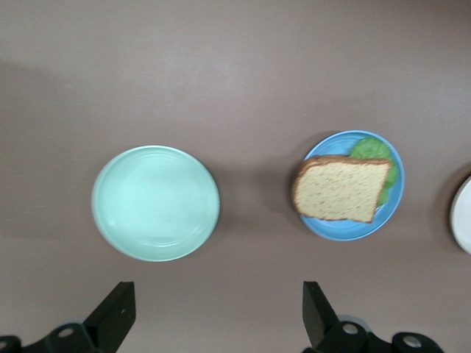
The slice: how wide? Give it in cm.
14.6
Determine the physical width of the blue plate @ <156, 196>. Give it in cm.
20.3
